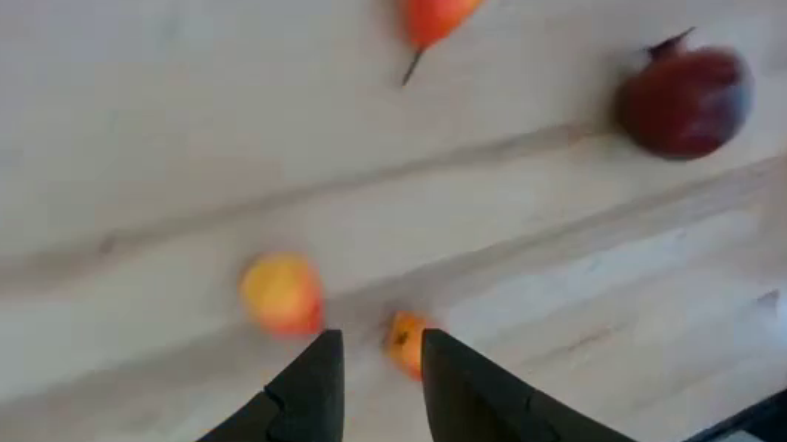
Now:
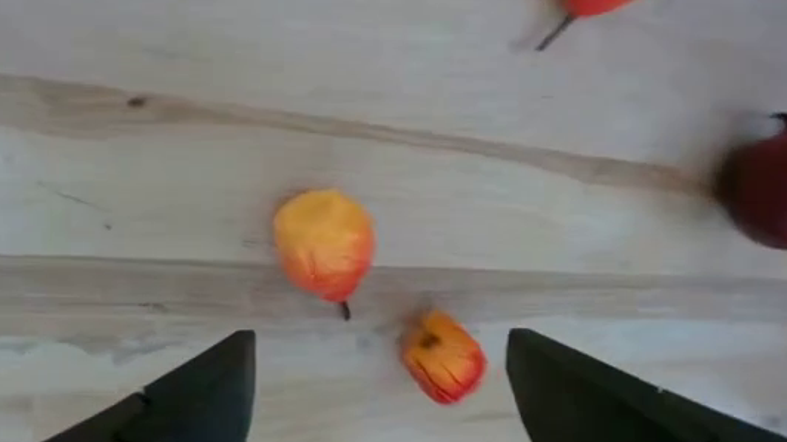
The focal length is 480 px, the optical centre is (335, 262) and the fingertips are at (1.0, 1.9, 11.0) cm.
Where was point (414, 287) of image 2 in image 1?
[379, 297]
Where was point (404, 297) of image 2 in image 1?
[374, 308]
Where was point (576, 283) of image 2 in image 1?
[520, 245]
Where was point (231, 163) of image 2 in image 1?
[192, 258]
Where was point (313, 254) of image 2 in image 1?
[274, 309]
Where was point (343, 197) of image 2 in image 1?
[287, 256]
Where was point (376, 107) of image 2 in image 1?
[291, 176]
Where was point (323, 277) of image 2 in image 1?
[288, 323]
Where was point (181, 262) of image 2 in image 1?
[181, 342]
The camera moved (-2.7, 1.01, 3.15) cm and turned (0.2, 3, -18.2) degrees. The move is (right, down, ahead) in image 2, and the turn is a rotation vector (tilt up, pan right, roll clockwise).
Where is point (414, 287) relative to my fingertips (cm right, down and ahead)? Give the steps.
Same point in image 1: (379, 297)
Lens distortion: small
Without the rotation = (379, 297) rotated by (-0.2, -3, 18.2) degrees = (341, 307)
Disparity in x = 341 - 414 = -73 px
Pixels from centre = 341 - 335 = 6 px
Depth = (focal length * move right - pixels from centre * move ahead) / disparity = (480 * (-2.7) - 6 * 3.15) / (-73) = (-1296 - 18.9) / (-73) = -1314.9 / (-73) = 18.0 cm
Right of the camera = (x - centre x) * depth / focal length = (414 - 335) * 18.0 / 480 = 3.0 cm
Down from the camera = (y - centre y) * depth / focal length = (287 - 262) * 18.0 / 480 = 0.9 cm
Offset = (right, down, depth) - fingertips = (3.0, 0.9, 18.0) - (1.0, 1.9, 11.0) = (2.0, -1.0, 7.0) cm
Between the fingers? no
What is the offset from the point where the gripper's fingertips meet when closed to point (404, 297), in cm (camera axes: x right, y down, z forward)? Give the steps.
Same point in image 1: (374, 308)
Lens distortion: small
Without the rotation = (374, 308) rotated by (-0.2, -3, 18.2) degrees = (333, 315)
Disparity in x = 333 - 404 = -71 px
Pixels from centre = 333 - 335 = -2 px
Depth = (focal length * move right - pixels from centre * move ahead) / disparity = (480 * (-2.7) - (-2) * 3.15) / (-71) = (-1296 - (-6.3)) / (-71) = -1289.7 / (-71) = 18.2 cm
Right of the camera = (x - centre x) * depth / focal length = (404 - 335) * 18.2 / 480 = 2.6 cm
Down from the camera = (y - centre y) * depth / focal length = (297 - 262) * 18.2 / 480 = 1.3 cm
Offset = (right, down, depth) - fingertips = (2.6, 1.3, 18.2) - (1.0, 1.9, 11.0) = (1.6, -0.6, 7.2) cm
Between the fingers? no
